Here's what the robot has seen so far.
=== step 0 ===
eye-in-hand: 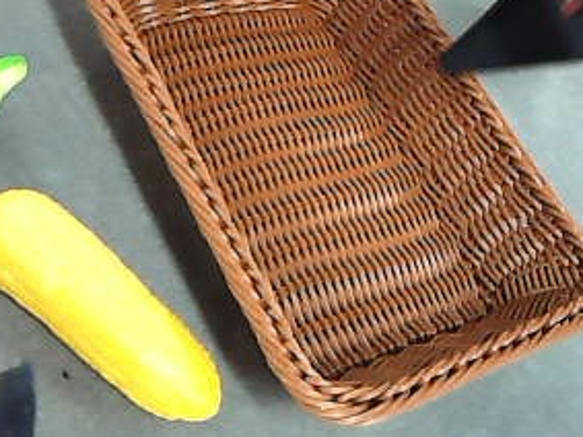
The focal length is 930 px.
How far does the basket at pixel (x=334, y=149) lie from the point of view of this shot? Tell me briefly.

About 53.4 centimetres from the camera.

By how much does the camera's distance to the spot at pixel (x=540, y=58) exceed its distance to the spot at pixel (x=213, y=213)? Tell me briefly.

Just about 6.5 centimetres.

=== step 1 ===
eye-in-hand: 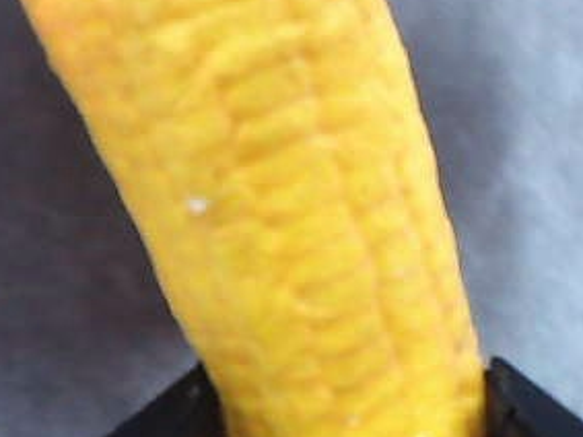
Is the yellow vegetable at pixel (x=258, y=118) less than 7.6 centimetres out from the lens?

no

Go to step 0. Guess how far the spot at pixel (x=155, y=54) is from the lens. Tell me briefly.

Roughly 52.8 centimetres from the viewpoint.

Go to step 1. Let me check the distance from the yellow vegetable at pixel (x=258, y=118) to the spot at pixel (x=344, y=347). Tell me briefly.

Just about 3.0 centimetres.

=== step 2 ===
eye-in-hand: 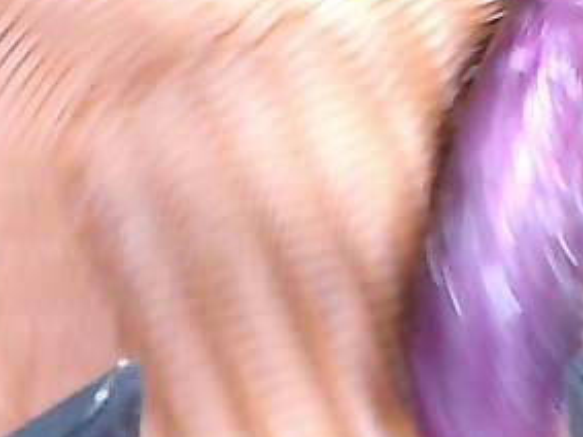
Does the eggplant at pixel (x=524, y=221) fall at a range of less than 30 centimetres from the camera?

yes

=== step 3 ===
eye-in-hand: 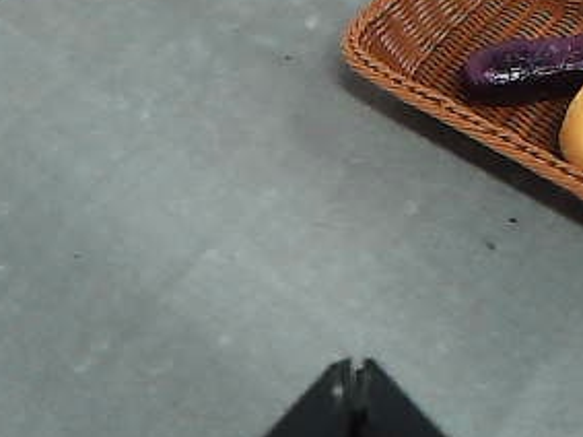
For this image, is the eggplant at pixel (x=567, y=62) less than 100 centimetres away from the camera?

yes

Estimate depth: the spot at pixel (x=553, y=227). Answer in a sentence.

The depth is 60.1 centimetres.

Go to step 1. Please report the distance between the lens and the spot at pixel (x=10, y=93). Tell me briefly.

About 14.5 centimetres from the camera.

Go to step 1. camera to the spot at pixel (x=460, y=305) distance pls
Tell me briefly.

Approximately 12.3 centimetres.

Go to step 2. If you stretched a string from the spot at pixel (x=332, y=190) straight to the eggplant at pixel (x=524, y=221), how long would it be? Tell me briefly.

Roughly 5.1 centimetres in a straight line.

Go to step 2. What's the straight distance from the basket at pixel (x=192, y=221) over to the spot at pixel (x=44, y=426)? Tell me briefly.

roughly 14.3 centimetres

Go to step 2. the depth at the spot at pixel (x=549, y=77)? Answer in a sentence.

The depth is 21.1 centimetres.

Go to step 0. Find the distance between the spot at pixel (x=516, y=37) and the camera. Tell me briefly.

48.6 centimetres or so.

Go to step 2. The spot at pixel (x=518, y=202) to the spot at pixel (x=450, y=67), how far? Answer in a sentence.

My estimate is 4.9 centimetres.

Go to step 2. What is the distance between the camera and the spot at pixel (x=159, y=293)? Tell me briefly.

Roughly 23.2 centimetres.

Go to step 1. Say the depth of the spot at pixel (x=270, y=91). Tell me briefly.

10.5 centimetres or so.

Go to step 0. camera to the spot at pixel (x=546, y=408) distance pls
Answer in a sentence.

That's 49.6 centimetres.

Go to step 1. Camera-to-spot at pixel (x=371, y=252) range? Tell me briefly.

Depth: 11.2 centimetres.

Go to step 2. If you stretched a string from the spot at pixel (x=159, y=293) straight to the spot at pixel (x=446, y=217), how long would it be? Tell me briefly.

Close to 7.2 centimetres.

